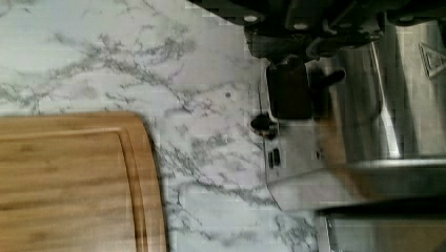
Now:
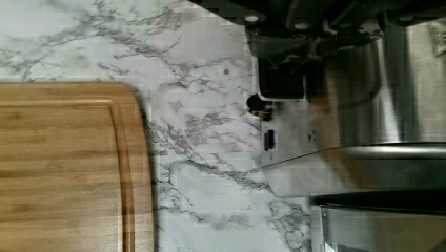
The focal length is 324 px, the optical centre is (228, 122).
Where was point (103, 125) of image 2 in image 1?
[113, 152]
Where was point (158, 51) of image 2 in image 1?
[162, 79]
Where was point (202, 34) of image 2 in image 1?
[202, 61]
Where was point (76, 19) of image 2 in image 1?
[83, 52]
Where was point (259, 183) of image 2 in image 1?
[264, 199]
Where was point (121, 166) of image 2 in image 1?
[132, 191]
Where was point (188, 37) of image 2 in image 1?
[189, 64]
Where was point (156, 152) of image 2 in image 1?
[164, 175]
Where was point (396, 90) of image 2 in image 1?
[393, 110]
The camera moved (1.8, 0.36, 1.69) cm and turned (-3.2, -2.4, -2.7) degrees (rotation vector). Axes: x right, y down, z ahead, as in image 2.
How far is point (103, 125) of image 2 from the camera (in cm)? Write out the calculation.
Match in image 1: (113, 152)
Lens distortion: small
Without the rotation = (113, 152) rotated by (3.2, 2.4, 2.7) degrees = (128, 129)
Parallax in x = 128 − 103 = 25 px
Pixels from centre = 128 − 228 = -100 px
Depth = (focal length × move right − pixels from centre × move ahead) ÷ parallax = (324 × 1.8 − (-100) × 1.69) ÷ 25 = (583.2 − (-169)) ÷ 25 = 752.2 ÷ 25 = 30.1 cm
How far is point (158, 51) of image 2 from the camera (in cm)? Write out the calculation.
Match in image 1: (162, 79)
Lens distortion: small
Without the rotation = (162, 79) rotated by (3.2, 2.4, 2.7) degrees = (178, 58)
Parallax in x = 178 − 158 = 20 px
Pixels from centre = 178 − 228 = -50 px
Depth = (focal length × move right − pixels from centre × move ahead) ÷ parallax = (324 × 1.8 − (-50) × 1.69) ÷ 20 = (583.2 − (-84.5)) ÷ 20 = 667.7 ÷ 20 = 33.4 cm
